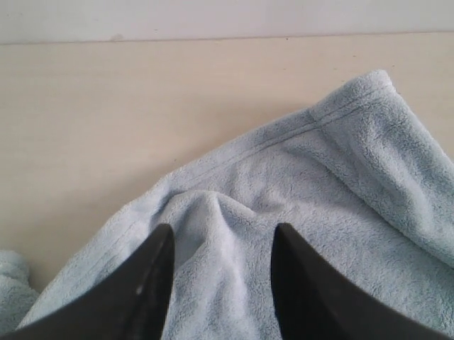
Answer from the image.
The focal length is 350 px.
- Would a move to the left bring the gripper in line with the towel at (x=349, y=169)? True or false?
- false
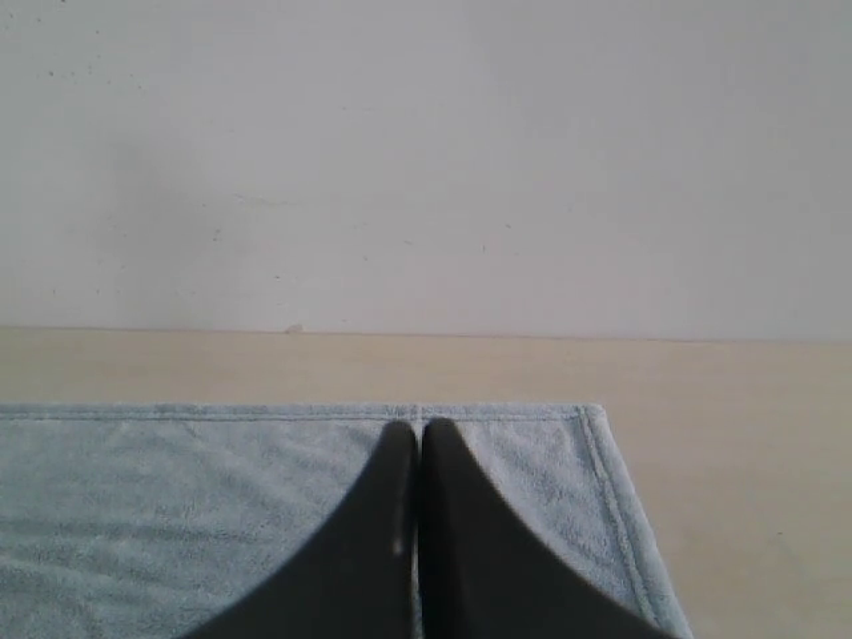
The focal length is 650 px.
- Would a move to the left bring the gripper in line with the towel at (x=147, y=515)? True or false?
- true
